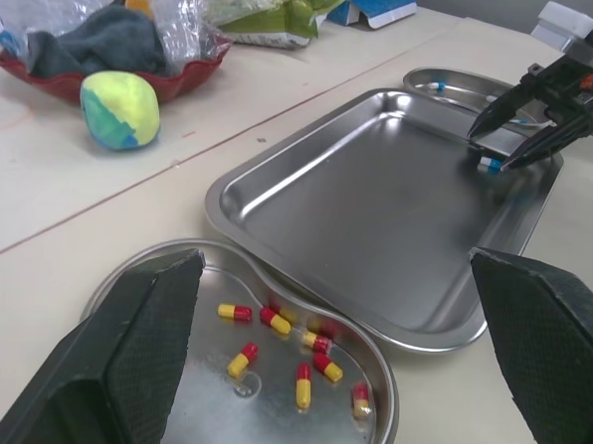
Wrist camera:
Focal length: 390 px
The depth of the spot at (384, 106) is 45.0cm.
From the viewpoint of this photo, the spot at (261, 345) is 22.6cm away.
From the lens, the spot at (235, 426) is about 19.3cm away.
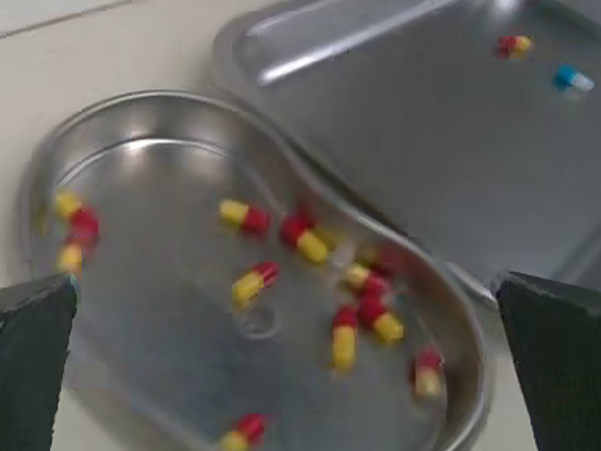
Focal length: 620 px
The depth of the spot at (236, 443) is 17.9cm.
From the viewpoint of this photo, the spot at (225, 373) is 19.8cm away.
From the lens, the spot at (424, 255) is about 22.7cm away.
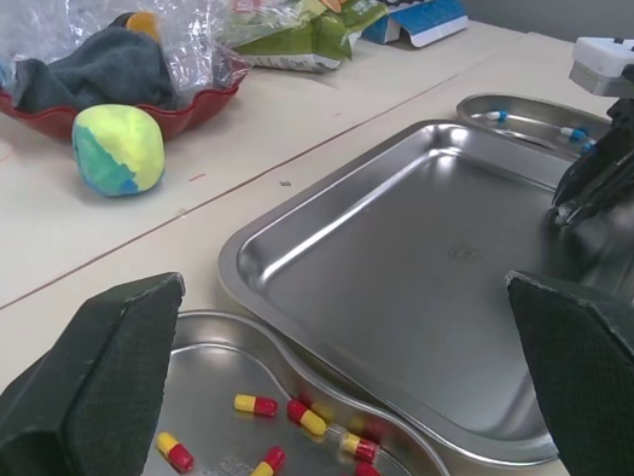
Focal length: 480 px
The depth of the spot at (448, 306) is 29.5cm.
From the viewpoint of this photo, the spot at (58, 154) is 41.0cm away.
From the lens, the spot at (387, 32) is about 69.4cm away.
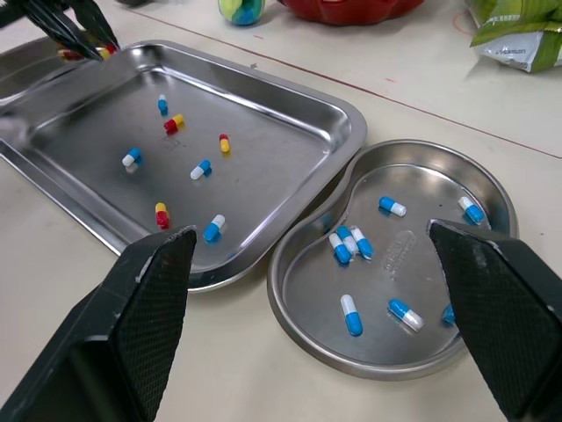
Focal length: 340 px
The depth of the spot at (174, 255) is 8.3cm.
From the viewpoint of this photo, the spot at (383, 255) is 22.0cm away.
From the lens, the spot at (259, 211) is about 25.1cm away.
